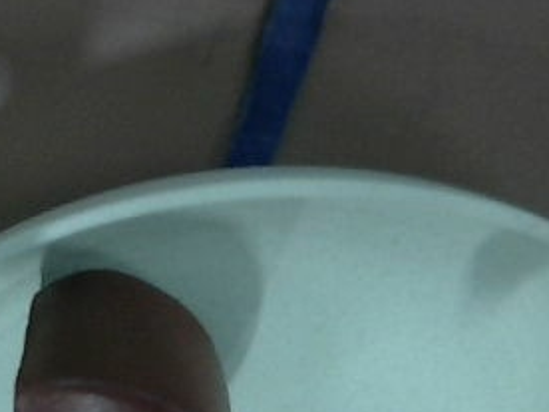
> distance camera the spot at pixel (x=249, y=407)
Roughly 20.7 cm
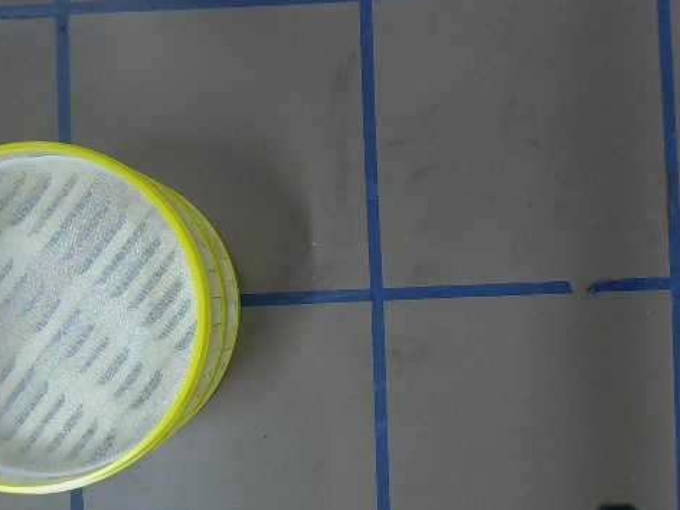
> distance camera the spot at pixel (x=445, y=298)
Roughly 52.6 cm
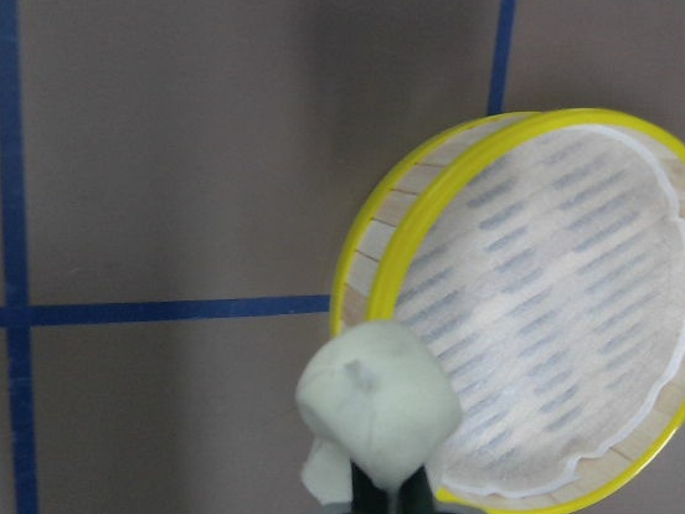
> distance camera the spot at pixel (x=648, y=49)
Roughly 34.7 cm
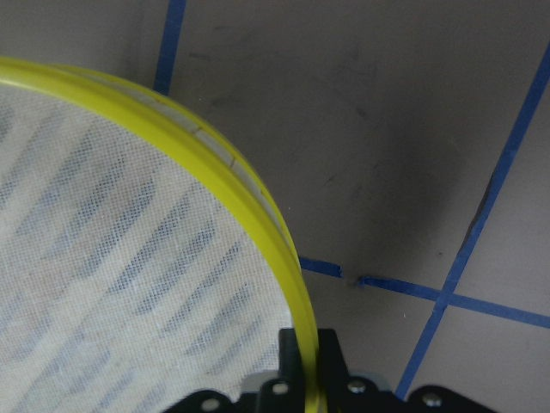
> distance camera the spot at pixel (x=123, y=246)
Roughly 15.5 cm
